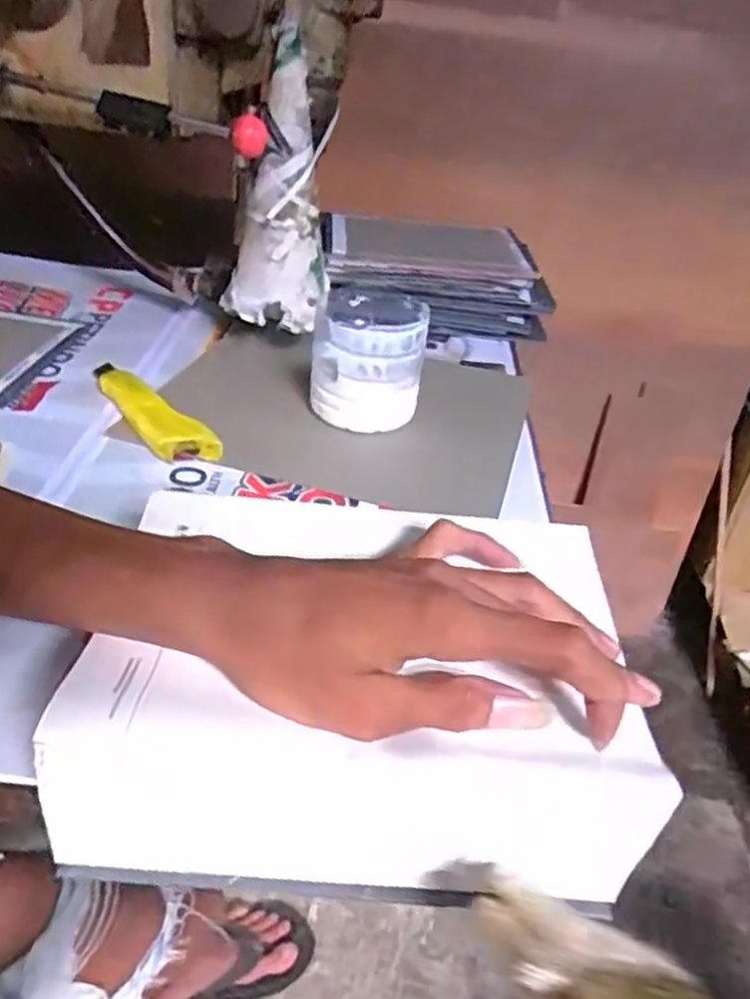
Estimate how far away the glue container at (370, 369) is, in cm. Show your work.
Opposite edges: (369, 291), (369, 434)
Real size parallel to the image plane: about 11.3 cm
Size in pixels = 434 - 291 = 143 px
Focal length: about 750 px
Depth = focal length * real size / size in pixels = 750 * 11.3 / 143 = 59.3 cm
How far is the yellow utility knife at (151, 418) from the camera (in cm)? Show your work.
Opposite edges: (94, 373), (220, 460)
Real size parallel to the image plane: about 11.6 cm
Size in pixels = sqrt((220 - 94)^2 + (460 - 373)^2) = 153 px
Depth = focal length * real size / size in pixels = 750 * 11.6 / 153 = 56.9 cm
